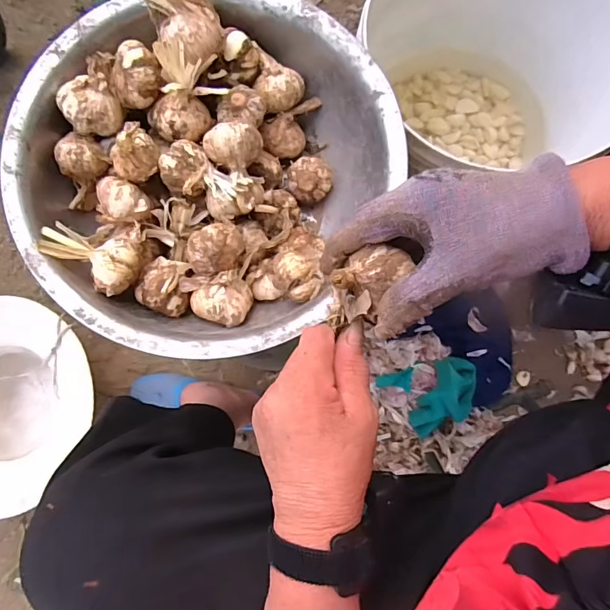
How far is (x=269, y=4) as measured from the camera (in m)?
0.395

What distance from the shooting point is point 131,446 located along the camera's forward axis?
329 mm

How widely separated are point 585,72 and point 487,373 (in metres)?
0.418

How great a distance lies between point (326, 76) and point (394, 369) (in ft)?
1.472

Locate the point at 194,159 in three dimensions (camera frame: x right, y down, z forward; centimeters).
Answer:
(-9.9, -13.0, 38.2)

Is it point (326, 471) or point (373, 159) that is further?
point (373, 159)

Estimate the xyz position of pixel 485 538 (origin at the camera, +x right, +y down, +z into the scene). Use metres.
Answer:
(0.113, 0.146, 0.268)

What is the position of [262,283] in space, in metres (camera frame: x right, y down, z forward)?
(-0.042, -0.020, 0.412)

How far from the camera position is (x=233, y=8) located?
0.400m

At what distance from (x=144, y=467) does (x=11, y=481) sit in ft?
1.666

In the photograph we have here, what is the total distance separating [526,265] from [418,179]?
7.8 centimetres

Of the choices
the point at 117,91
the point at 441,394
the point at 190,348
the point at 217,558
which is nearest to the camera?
the point at 217,558

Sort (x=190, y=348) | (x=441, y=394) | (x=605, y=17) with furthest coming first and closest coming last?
(x=441, y=394), (x=605, y=17), (x=190, y=348)

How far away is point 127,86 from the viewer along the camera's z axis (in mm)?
371

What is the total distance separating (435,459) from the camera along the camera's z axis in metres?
0.688

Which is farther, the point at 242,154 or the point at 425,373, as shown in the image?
the point at 425,373

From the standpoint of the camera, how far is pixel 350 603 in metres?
0.255

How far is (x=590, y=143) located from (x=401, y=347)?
1.210 feet

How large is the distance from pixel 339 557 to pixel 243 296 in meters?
0.228

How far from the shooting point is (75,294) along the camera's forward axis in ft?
1.137

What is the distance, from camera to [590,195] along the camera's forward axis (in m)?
0.226

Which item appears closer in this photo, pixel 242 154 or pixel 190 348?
pixel 190 348

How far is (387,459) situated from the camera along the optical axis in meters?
0.717
